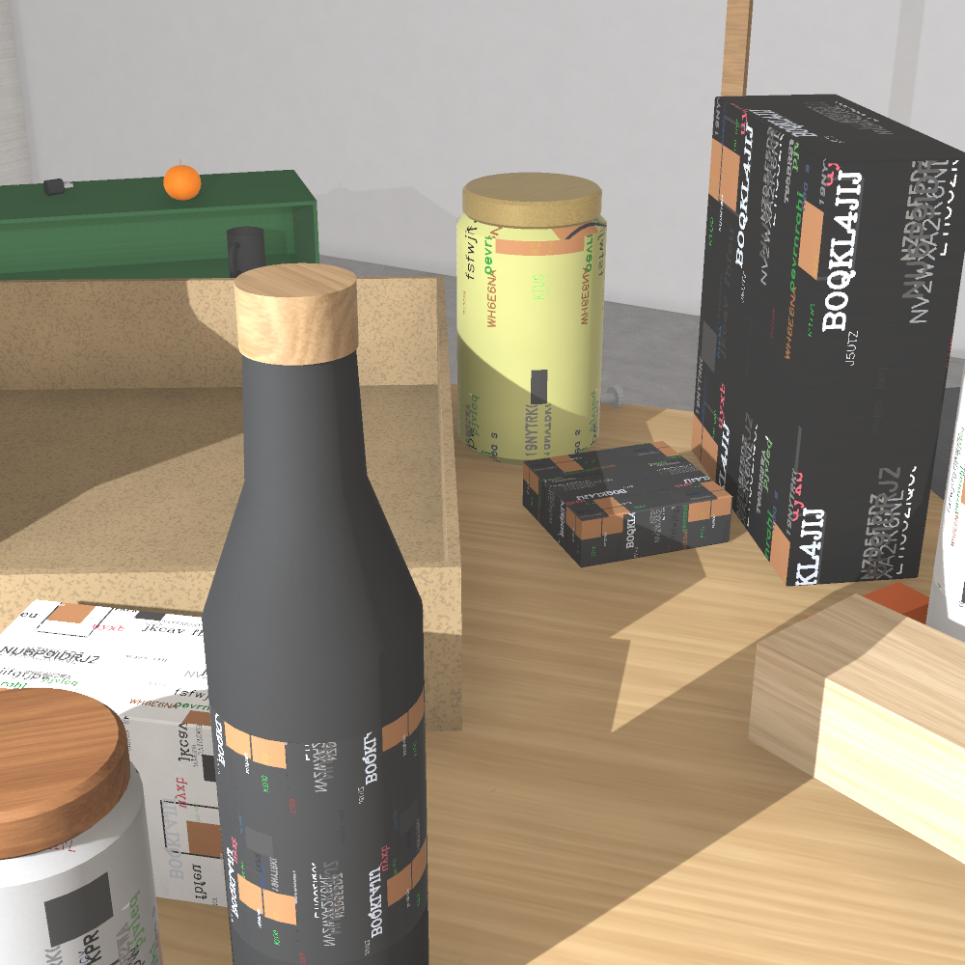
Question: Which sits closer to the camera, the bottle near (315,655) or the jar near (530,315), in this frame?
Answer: the bottle

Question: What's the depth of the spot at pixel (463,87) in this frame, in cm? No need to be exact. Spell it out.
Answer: four hundred twenty-five centimetres

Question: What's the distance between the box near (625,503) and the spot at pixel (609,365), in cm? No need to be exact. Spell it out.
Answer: three hundred six centimetres

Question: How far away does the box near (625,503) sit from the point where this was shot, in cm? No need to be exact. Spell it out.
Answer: seventy-one centimetres

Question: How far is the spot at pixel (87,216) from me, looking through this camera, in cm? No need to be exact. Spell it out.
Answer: two hundred forty-six centimetres

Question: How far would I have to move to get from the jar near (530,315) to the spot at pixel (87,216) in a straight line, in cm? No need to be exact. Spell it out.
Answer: one hundred eighty-five centimetres

